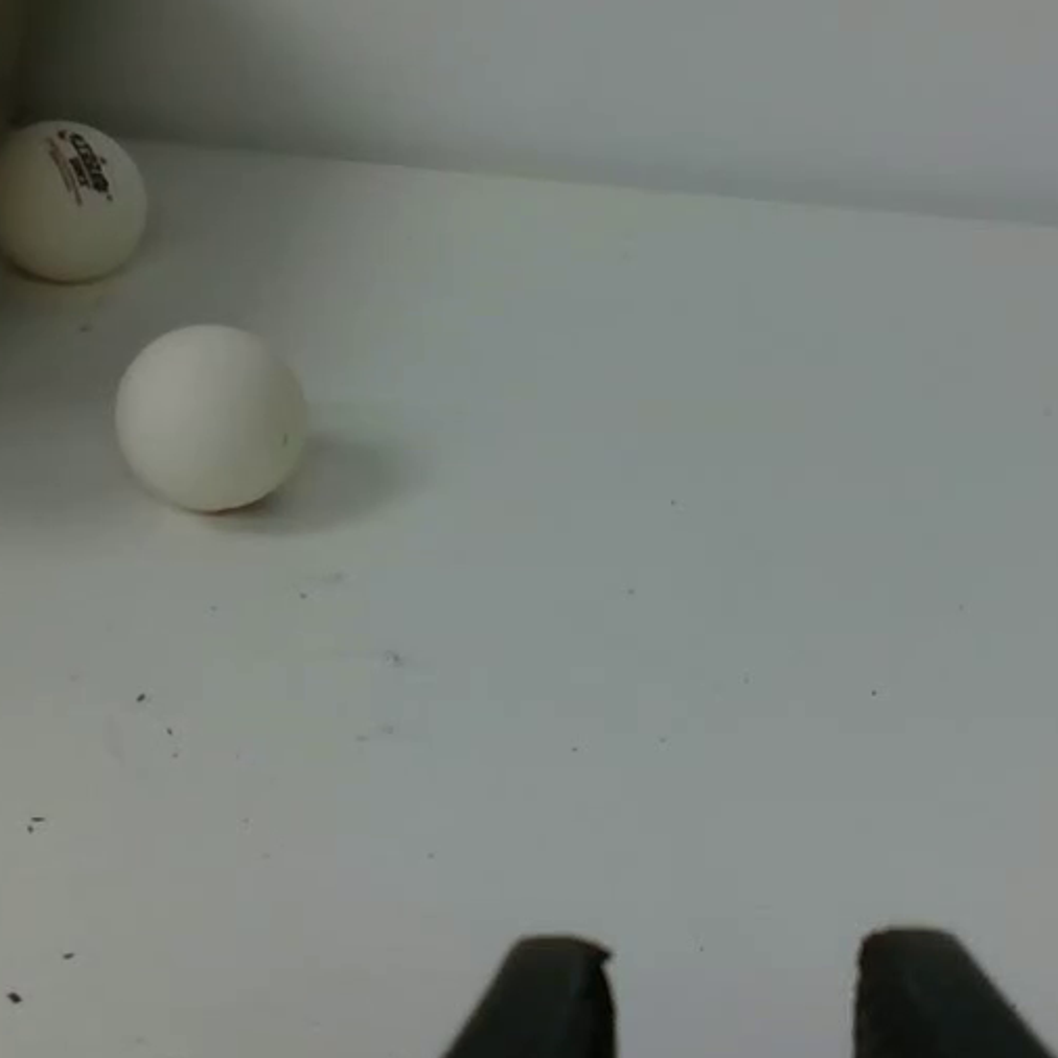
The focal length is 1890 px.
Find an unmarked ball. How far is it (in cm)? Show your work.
Pixel: (214, 427)
Opposite edges: (116, 418), (306, 418)
Size in the image = 306 - 116 = 190 px
True size ≈ 4.0 cm
Distance from the camera = focal length × true size / size in the image = 1890 × 4.0 / 190 = 39.8 cm
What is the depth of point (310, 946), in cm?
32.6
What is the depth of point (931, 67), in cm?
57.3
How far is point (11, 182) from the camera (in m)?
0.48
